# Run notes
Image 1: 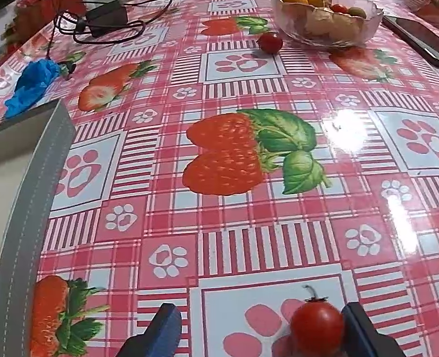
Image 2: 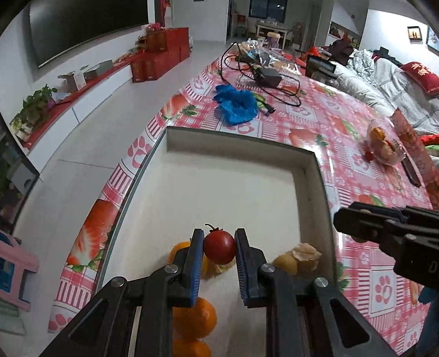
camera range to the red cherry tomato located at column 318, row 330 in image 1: 89mm.
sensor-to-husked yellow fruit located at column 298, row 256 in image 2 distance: 142mm.
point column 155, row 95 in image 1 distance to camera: 242mm.
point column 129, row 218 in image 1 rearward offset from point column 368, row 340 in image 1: 85mm.
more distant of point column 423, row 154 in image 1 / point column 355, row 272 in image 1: Point column 423, row 154 in image 1.
